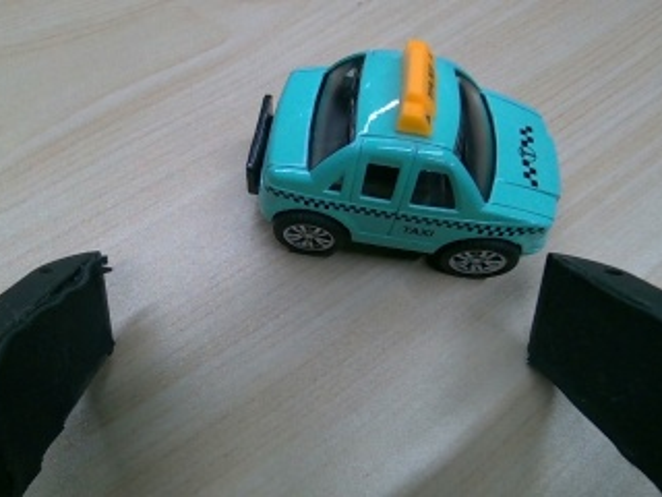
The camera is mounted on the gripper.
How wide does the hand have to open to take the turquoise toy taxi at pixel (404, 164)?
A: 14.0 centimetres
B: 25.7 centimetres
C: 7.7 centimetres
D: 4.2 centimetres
D
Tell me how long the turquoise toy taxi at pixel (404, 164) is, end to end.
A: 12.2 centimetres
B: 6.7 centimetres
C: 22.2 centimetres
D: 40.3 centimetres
B
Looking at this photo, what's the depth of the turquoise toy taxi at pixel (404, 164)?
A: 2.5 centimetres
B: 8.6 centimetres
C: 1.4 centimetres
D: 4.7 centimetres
B
